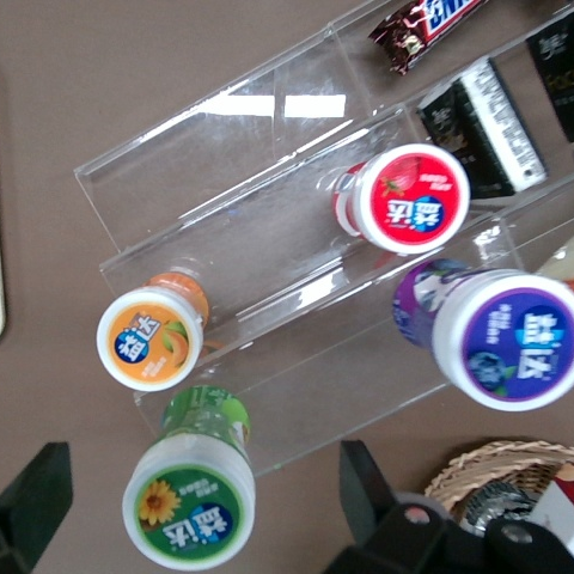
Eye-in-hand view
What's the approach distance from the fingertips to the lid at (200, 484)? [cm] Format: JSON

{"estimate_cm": 2.8}

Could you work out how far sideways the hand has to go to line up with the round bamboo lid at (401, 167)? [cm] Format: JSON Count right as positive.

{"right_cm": null}

